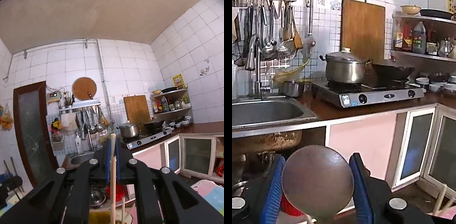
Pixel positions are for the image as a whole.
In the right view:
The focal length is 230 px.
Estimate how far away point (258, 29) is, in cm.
131.6
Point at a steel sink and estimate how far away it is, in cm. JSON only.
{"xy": [257, 113], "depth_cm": 115.0}
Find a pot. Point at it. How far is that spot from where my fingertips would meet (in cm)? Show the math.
Where the fingertips would meet: pixel (315, 164), depth ~ 13.1 cm
Pot: pixel (346, 69), depth ~ 129.7 cm
Forward = object depth - fingertip depth = 129.7 - 13.1 = 116.6 cm
Right of the fingertips ~ 17.3 cm
Down from the fingertips ~ -23.7 cm
Total distance = sqrt(forward**2 + right**2 + down**2) = sqrt(116.6**2 + 17.3**2 + (-23.7)**2) = 120.2 cm
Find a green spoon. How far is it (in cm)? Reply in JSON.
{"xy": [317, 180], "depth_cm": 10.2}
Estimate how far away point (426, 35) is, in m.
1.789
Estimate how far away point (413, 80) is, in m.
2.011
